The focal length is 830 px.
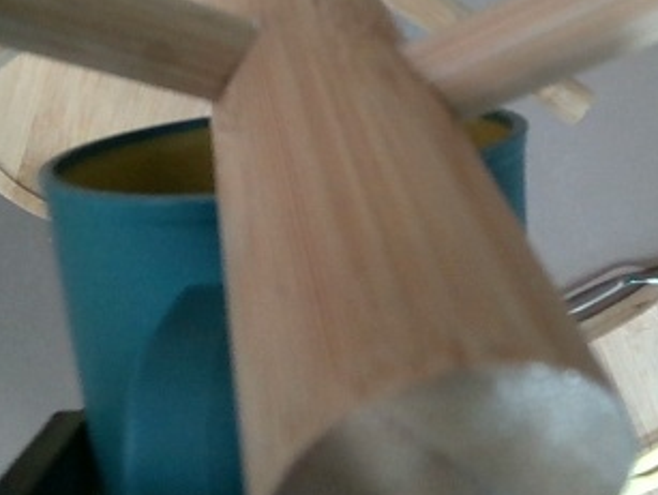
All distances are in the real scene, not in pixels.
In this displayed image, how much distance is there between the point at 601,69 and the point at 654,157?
6.5cm

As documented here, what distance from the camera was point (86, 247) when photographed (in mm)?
115

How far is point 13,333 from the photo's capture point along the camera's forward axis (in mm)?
407

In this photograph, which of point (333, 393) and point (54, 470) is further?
point (54, 470)

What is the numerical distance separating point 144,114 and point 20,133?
0.049 meters

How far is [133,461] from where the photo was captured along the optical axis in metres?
0.109

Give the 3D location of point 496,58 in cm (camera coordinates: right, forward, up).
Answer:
(1.6, 7.6, 1.8)

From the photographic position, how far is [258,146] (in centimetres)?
7.1

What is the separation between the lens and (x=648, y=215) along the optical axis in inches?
17.05

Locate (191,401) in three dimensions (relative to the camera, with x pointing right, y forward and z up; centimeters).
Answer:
(-1.7, 10.4, -1.8)

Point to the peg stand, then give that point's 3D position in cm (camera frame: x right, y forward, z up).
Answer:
(361, 256), at (0.2, 5.4, 0.0)

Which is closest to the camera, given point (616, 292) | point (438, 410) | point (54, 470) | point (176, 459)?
point (438, 410)

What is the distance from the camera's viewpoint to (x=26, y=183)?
349 millimetres

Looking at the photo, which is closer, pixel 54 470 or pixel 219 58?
pixel 219 58

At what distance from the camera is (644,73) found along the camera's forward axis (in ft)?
1.244

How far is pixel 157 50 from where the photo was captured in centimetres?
8.0

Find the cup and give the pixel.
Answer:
[157,341]

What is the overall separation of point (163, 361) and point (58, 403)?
0.359m
